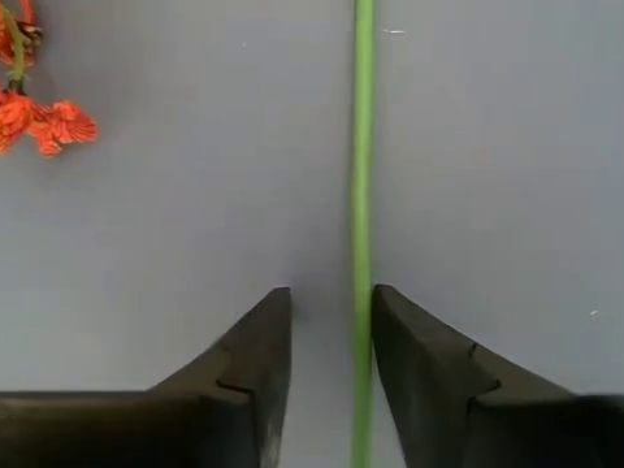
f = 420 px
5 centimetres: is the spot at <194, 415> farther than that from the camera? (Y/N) N.
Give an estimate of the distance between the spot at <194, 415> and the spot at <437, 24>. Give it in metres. Roughly 0.089 metres.
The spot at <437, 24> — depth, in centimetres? Roughly 9.0 centimetres.
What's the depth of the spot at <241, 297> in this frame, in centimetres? Roughly 9.2 centimetres.
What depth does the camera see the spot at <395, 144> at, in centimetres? Roughly 9.2 centimetres.
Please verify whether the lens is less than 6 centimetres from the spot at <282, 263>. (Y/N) N.
